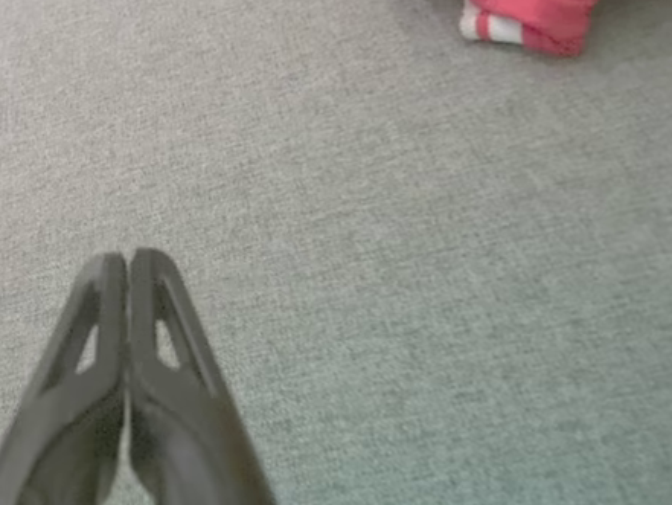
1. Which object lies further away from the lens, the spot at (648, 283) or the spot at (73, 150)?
spot at (73, 150)
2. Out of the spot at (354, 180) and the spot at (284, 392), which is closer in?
spot at (284, 392)
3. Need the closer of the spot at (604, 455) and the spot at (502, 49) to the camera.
spot at (604, 455)
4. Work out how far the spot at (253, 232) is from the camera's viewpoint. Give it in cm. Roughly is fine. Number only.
20
